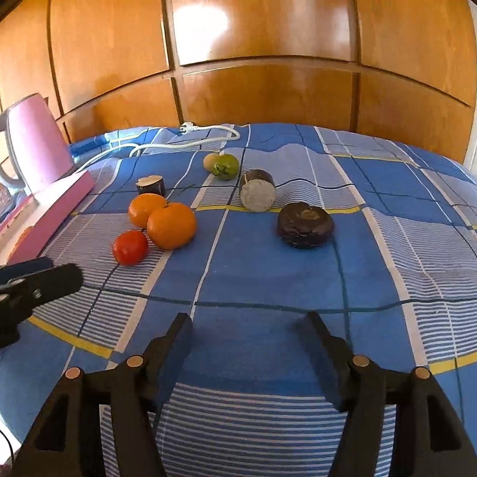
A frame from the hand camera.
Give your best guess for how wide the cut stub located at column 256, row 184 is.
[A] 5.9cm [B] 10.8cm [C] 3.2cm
C
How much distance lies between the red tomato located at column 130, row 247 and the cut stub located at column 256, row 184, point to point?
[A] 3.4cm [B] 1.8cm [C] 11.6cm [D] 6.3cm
C
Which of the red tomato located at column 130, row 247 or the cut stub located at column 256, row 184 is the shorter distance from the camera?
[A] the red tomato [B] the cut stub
A
